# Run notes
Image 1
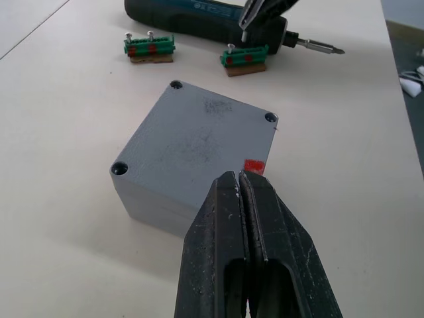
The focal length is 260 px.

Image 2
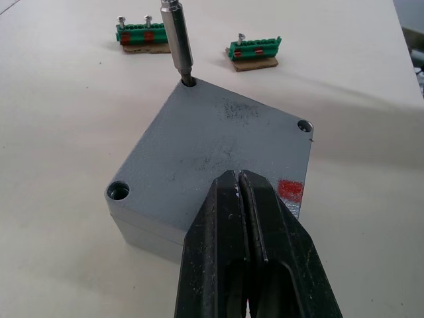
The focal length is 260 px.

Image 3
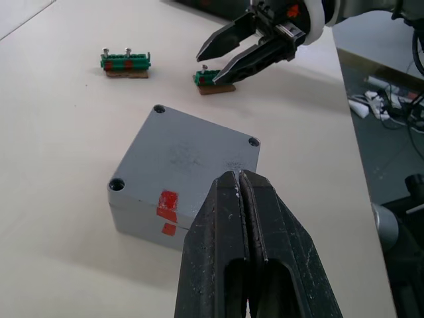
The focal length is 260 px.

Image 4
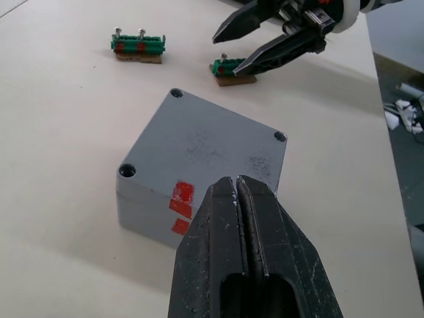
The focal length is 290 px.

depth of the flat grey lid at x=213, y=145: 157 mm
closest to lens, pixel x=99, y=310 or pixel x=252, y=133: pixel x=99, y=310
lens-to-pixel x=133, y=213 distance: 155 mm
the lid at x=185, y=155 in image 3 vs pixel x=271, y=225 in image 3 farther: the lid at x=185, y=155 in image 3
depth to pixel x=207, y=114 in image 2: 117 mm
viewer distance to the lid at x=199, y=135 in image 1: 137 mm
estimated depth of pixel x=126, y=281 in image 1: 139 mm
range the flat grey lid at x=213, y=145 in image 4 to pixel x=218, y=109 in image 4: 30 mm
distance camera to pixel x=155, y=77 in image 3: 277 mm
